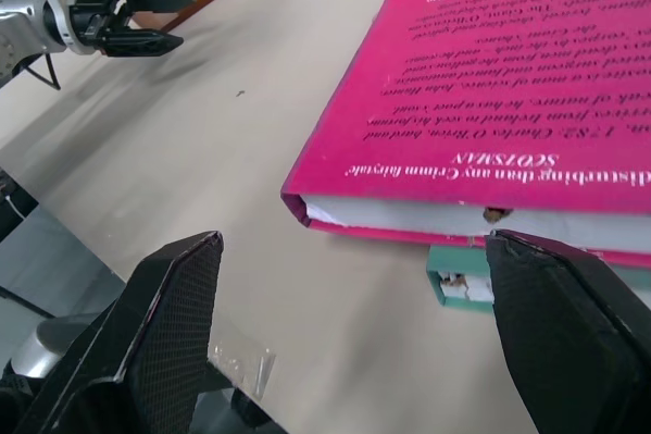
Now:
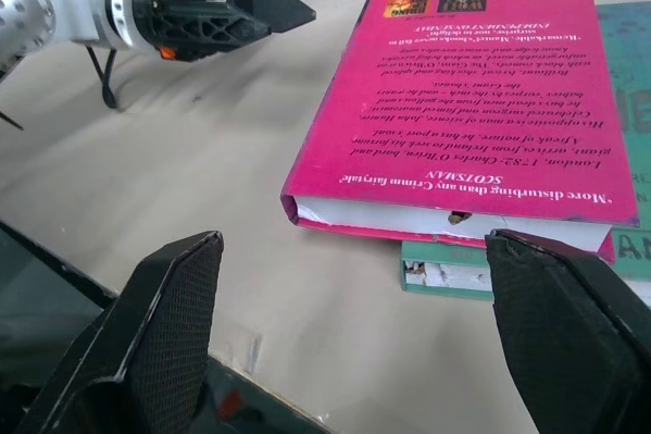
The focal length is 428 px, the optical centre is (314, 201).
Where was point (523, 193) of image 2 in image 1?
[587, 176]
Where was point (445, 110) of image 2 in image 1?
[486, 73]
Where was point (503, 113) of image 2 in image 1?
[568, 67]
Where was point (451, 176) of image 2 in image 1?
[485, 159]
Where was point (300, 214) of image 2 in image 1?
[310, 215]
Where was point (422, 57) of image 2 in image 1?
[464, 10]
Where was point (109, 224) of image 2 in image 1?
[147, 229]
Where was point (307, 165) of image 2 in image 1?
[313, 157]
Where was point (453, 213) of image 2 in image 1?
[489, 209]
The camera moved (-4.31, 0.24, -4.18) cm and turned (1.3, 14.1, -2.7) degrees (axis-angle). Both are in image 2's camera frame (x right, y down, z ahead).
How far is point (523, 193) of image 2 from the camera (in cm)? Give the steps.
Same point in image 1: (587, 176)
Lens distortion: small
With the camera's turn undone = (587, 176) rotated by (-1.3, -14.1, 2.7) degrees = (457, 197)
Parallax in x = 457 - 523 = -66 px
Pixels from centre = 457 - 314 = 143 px
Depth = (focal length * move right - pixels from centre * move ahead) / parallax = (428 * (-4.31) - 143 * (-4.18)) / (-66) = (-1844.68 - (-597.74)) / (-66) = -1246.94 / (-66) = 18.9 cm
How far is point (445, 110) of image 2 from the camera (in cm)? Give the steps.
Same point in image 1: (486, 73)
Lens distortion: small
With the camera's turn undone = (486, 73) rotated by (-1.3, -14.1, 2.7) degrees = (377, 97)
Parallax in x = 377 - 445 = -68 px
Pixels from centre = 377 - 314 = 63 px
Depth = (focal length * move right - pixels from centre * move ahead) / parallax = (428 * (-4.31) - 63 * (-4.18)) / (-68) = (-1844.68 - (-263.34)) / (-68) = -1581.34 / (-68) = 23.3 cm
